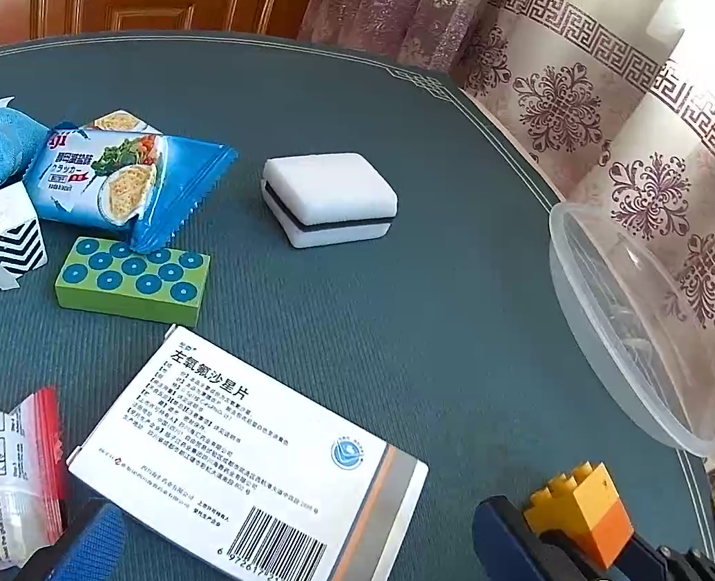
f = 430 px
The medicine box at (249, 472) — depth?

about 11.3 centimetres

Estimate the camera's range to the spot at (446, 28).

about 51.0 centimetres

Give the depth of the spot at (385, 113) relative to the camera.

about 37.3 centimetres

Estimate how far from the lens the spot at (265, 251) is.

about 20.2 centimetres

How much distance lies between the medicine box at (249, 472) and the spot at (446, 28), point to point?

about 60.5 centimetres

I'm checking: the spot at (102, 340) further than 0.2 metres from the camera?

no

